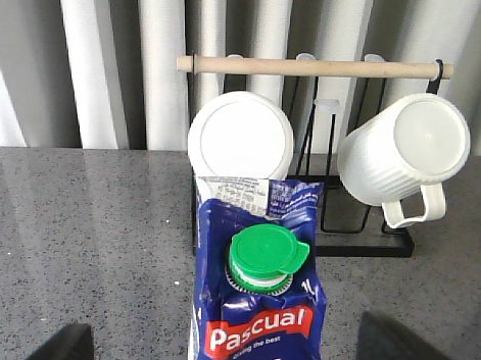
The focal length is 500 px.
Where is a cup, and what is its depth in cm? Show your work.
Pixel: (409, 148)
Edges: (360, 200), (467, 125)
Size in pixels = sqrt((467 - 360)^2 + (200 - 125)^2) = 131 px
Actual size: about 11.1 cm
Depth = focal length * actual size / size in pixels = 500 * 11.1 / 131 = 42.4 cm
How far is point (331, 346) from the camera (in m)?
0.417
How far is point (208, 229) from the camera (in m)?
0.224
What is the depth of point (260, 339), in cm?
22.3
